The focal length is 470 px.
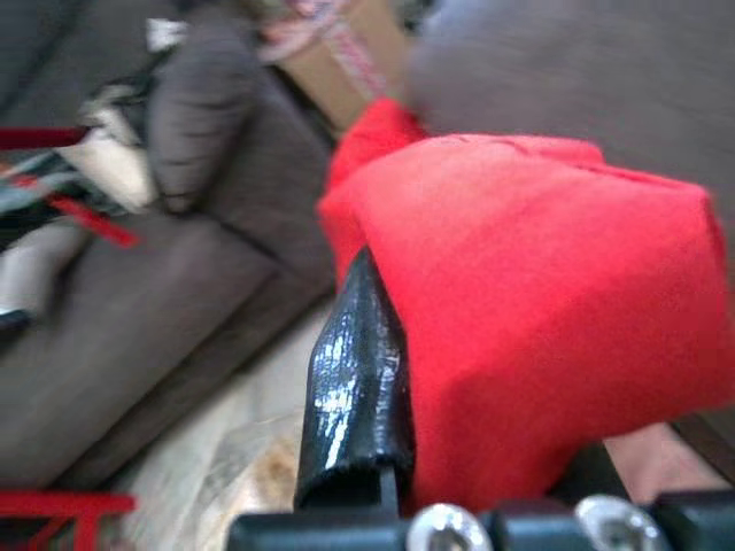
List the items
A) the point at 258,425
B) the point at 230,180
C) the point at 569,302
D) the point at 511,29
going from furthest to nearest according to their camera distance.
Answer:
the point at 258,425 → the point at 230,180 → the point at 511,29 → the point at 569,302

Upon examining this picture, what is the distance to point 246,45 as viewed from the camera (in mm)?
852

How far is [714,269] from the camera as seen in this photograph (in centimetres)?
6.2

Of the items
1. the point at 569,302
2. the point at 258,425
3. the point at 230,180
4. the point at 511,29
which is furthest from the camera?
the point at 258,425

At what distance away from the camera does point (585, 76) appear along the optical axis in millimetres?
239

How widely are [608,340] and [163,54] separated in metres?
1.090

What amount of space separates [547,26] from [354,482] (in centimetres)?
26.7

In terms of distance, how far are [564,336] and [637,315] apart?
10mm

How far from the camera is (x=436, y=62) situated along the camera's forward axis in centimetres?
30.1

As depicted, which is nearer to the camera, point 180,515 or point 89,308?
point 89,308

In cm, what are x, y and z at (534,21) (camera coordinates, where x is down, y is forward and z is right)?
(-13.8, 25.7, 9.4)

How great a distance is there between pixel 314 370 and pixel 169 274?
0.863 meters

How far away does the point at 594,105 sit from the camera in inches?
9.33

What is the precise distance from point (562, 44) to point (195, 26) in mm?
864

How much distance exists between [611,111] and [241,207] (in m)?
0.715

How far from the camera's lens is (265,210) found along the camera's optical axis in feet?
2.854

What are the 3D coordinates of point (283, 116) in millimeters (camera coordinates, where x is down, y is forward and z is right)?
(-269, 812, -143)

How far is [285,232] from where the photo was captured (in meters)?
0.905

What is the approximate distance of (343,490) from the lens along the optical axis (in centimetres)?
6.7

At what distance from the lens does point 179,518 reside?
3.500ft

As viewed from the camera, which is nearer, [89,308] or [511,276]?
[511,276]

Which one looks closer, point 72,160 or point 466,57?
point 466,57

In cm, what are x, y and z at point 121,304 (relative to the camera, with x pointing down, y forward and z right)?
(6.4, 86.9, -45.6)
